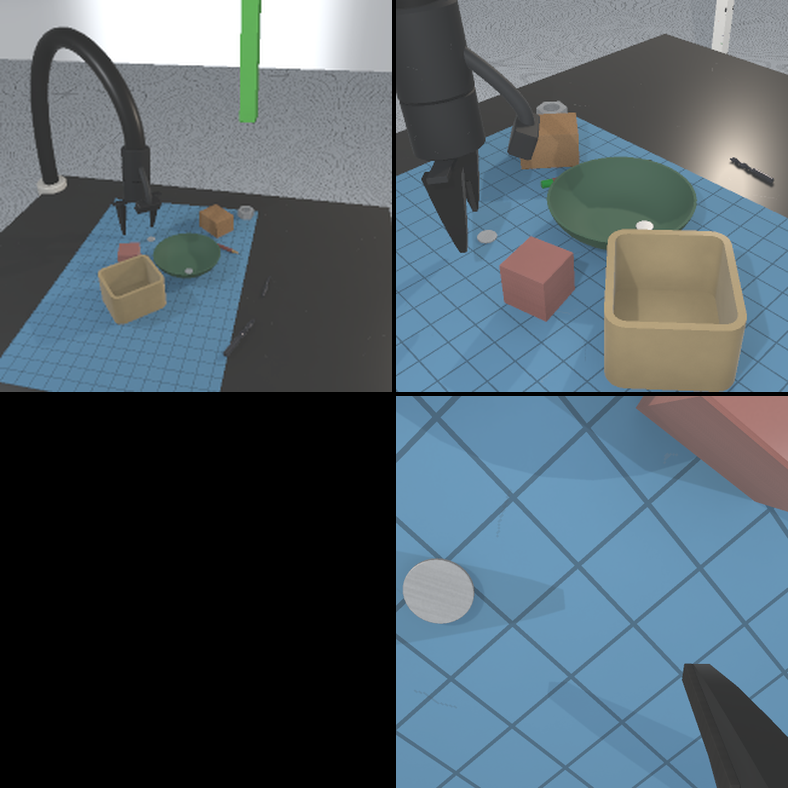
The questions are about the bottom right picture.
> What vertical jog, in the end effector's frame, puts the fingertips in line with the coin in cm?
0.9 centimeters up
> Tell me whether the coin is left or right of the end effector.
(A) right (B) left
(B)
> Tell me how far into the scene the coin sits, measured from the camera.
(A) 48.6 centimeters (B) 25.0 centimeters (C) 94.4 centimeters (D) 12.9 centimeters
(D)
